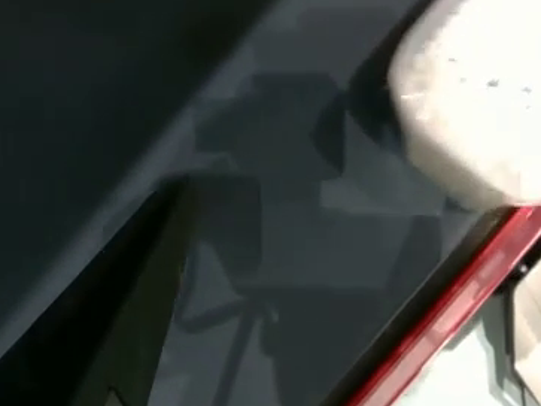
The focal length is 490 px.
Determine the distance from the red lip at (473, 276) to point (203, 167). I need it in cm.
About 13.1 centimeters, straight-line.
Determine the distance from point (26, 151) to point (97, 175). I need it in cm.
About 4.0 centimeters, straight-line.
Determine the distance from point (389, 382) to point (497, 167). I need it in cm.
About 11.6 centimeters, straight-line.
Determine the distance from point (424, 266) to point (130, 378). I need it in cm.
About 14.0 centimeters, straight-line.
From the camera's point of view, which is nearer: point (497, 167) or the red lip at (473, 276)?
It's point (497, 167).
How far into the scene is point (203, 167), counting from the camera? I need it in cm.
The camera is 23.4 centimeters from point (203, 167).
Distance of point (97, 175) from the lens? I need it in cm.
Point (97, 175) sits about 24.8 centimeters away.
